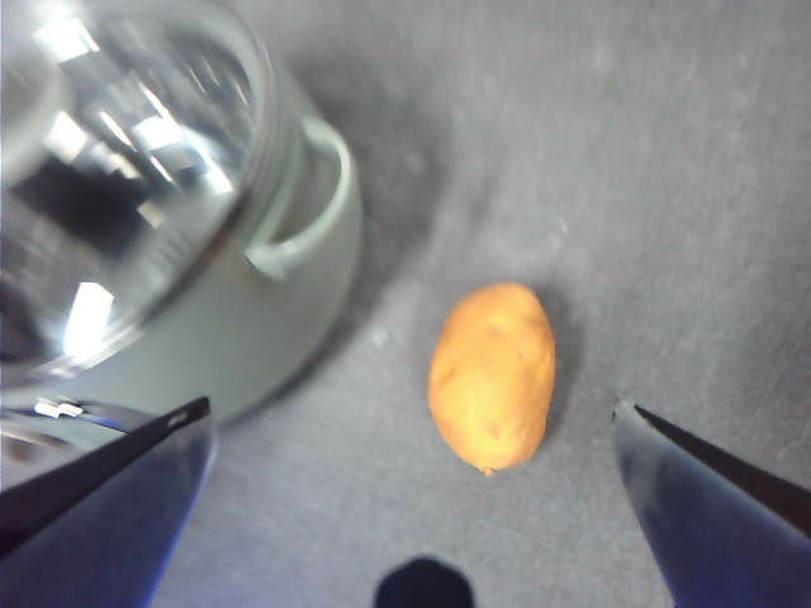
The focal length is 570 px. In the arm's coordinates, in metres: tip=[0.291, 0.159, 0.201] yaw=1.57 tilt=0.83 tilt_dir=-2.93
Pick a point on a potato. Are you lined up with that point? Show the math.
Potato: at (493, 375)
Where the gripper would land if lowered vertically: (493, 501)
Offset right in the image ≈ 0.008 m
Offset up in the image ≈ 0.050 m
Image right, in the arm's axes = (cos(yaw), sin(yaw)) = (cos(1.57), sin(1.57)) = (0.001, 1.000)
Image up, in the arm's axes = (-sin(yaw), cos(yaw)) = (-1.000, 0.001)
Move = offset right * image right + offset up * image up = 0.008 * (0.001, 1.000) + 0.050 * (-1.000, 0.001) = (-0.050, 0.008) m
Goal = tip + move = (0.291, 0.159) + (-0.050, 0.008) = (0.241, 0.167) m
Distance to move = sqrt((-0.050)^2 + 0.008^2) = 0.051 m
Lined up (within 0.02 m)? 0.051 >= 0.02, so no
